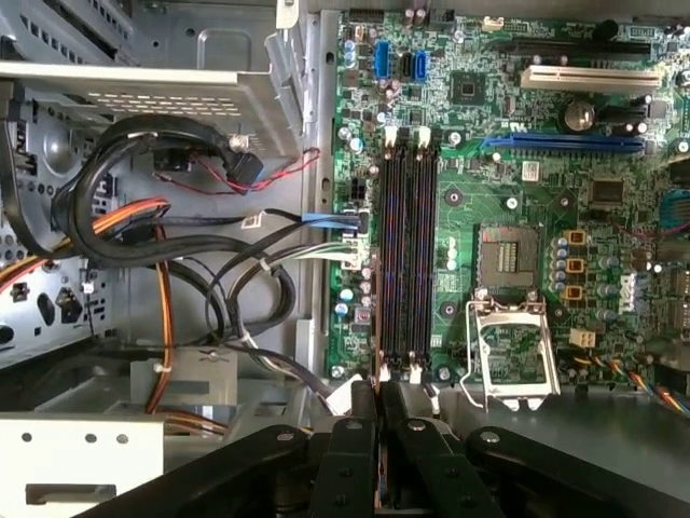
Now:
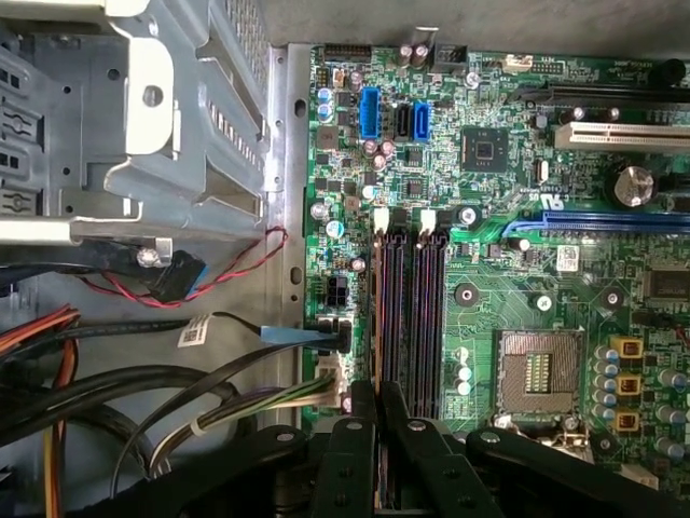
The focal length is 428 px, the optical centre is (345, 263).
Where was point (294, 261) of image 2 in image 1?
[325, 173]
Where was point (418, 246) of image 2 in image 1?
[418, 158]
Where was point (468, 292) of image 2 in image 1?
[455, 196]
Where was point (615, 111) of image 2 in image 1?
[564, 58]
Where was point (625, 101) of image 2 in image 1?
[574, 52]
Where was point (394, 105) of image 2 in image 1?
[400, 54]
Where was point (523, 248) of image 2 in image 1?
[496, 160]
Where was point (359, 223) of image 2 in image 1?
[374, 143]
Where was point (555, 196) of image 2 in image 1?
[521, 124]
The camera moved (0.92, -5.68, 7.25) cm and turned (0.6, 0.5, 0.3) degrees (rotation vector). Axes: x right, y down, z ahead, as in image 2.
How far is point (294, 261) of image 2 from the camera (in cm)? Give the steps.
Same point in image 1: (325, 173)
Lens distortion: small
Corrected for the turn = (325, 173) rotated by (-0.6, -0.5, -0.3) degrees = (321, 178)
Disparity in y = 178 - 261 = -83 px
Pixels from centre = 178 - 263 = -85 px
Depth = (focal length * move down - pixels from centre * move ahead) / disparity = (428 * (-5.68) - (-85) * 7.25) / (-83) = (-2431.04 - (-616.25)) / (-83) = -1814.79 / (-83) = 21.9 cm
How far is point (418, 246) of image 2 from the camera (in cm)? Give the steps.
Same point in image 1: (418, 158)
Lens distortion: small
Corrected for the turn = (418, 158) rotated by (-0.6, -0.5, -0.3) degrees = (413, 163)
Disparity in y = 163 - 246 = -83 px
Pixels from centre = 163 - 263 = -100 px
Depth = (focal length * move down - pixels from centre * move ahead) / disparity = (428 * (-5.68) - (-100) * 7.25) / (-83) = (-2431.04 - (-725)) / (-83) = -1706.04 / (-83) = 20.6 cm
